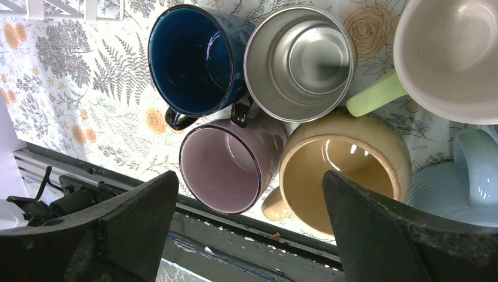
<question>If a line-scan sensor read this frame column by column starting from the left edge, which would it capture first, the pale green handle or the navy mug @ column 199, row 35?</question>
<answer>the navy mug</answer>
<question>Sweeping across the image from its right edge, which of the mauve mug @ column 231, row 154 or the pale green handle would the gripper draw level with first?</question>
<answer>the pale green handle</answer>
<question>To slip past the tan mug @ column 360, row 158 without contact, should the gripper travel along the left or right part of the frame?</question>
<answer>left</answer>
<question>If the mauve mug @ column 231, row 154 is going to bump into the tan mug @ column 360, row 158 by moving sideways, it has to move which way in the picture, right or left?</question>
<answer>right</answer>
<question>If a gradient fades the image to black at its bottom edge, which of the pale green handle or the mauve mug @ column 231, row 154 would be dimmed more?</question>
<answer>the mauve mug</answer>
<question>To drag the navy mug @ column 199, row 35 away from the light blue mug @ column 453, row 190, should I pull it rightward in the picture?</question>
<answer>no</answer>
